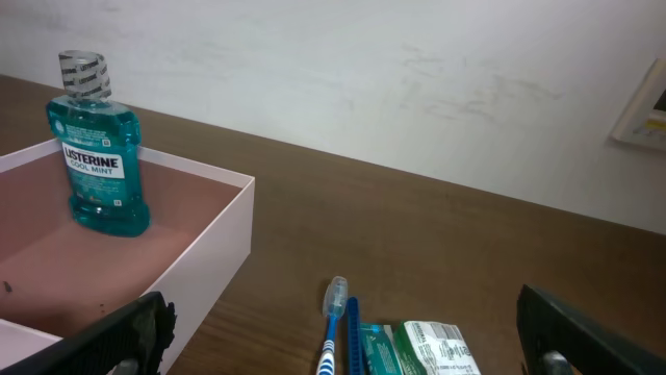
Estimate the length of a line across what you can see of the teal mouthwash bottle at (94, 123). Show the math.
True size ≈ 17.4 cm
Endpoints: (76, 51), (122, 235)
Size in the image = √((122 − 76)² + (235 − 51)²) = 190 px
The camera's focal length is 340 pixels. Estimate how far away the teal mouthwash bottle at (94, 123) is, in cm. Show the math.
Depth = focal length × true size / size in the image = 340 × 17.4 / 190 = 31.1 cm
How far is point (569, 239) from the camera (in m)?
0.52
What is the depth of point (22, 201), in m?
0.30
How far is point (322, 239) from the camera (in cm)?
41.1
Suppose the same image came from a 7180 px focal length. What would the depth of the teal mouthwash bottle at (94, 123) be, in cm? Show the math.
Depth = focal length × true size / size in the image = 7180 × 17.4 / 190 = 657.5 cm
